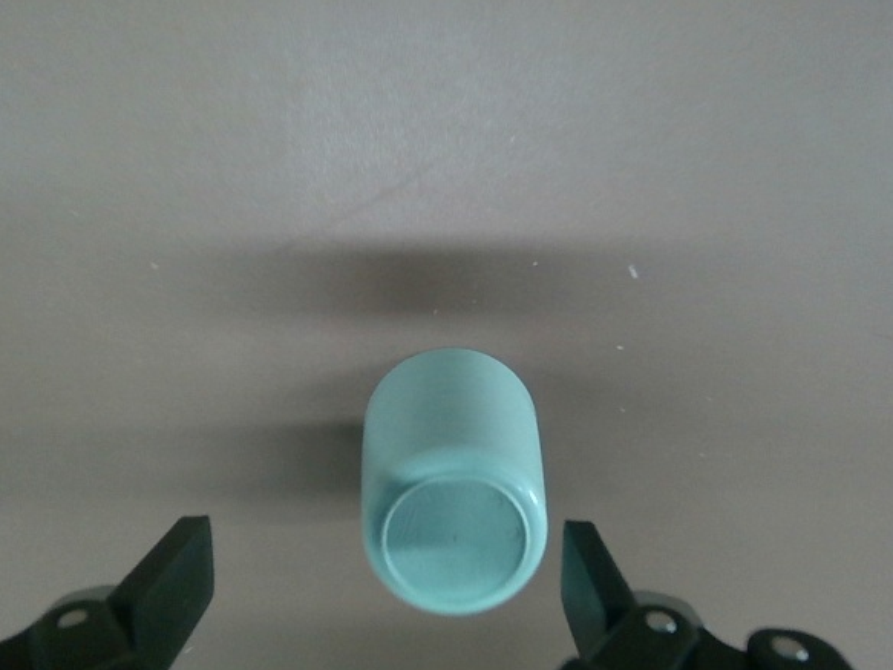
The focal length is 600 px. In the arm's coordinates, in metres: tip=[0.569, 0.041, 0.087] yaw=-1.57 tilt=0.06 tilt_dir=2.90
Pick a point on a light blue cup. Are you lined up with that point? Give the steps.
Light blue cup: pixel (454, 518)
Where the gripper would land: (396, 513)
Offset right in the picture ~ 0.017 m
Offset up in the picture ~ -0.002 m
Picture right, in the arm's axes = (cos(yaw), sin(yaw)) = (cos(-1.57), sin(-1.57)) = (0.001, -1.000)
Picture up, in the arm's axes = (-sin(yaw), cos(yaw)) = (1.000, 0.001)
Move = offset right * picture right + offset up * picture up = 0.017 * (0.001, -1.000) + (-0.002) * (1.000, 0.001) = (-0.002, -0.017) m
Target = tip + move = (0.569, 0.041) + (-0.002, -0.017) = (0.567, 0.024) m
Length of the move = sqrt((-0.002)**2 + (-0.017)**2) = 0.017 m
Lined up (within 0.02 m)? 0.017 < 0.02, so yes
